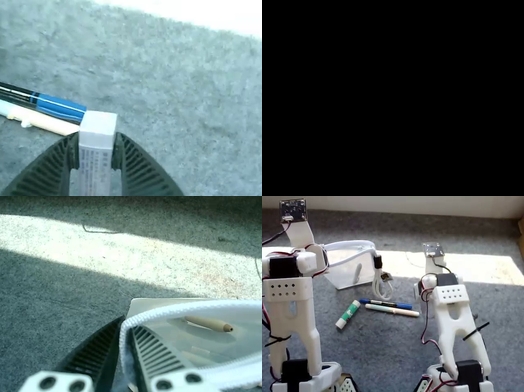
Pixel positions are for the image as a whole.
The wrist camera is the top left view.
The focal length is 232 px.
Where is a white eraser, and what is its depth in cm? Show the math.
Position in the image: (95, 162)
Opposite edges: (79, 163), (111, 166)
Apparent size = √((111 − 79)² + (166 − 163)²) = 32 px
Real size ≈ 1.6 cm
Depth = focal length × real size / apparent size = 232 × 1.6 / 32 = 11.6 cm
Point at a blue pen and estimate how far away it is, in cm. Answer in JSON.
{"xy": [16, 95], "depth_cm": 19.0}
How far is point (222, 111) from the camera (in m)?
0.20
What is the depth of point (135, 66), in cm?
19.5
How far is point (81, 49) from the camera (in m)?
0.20
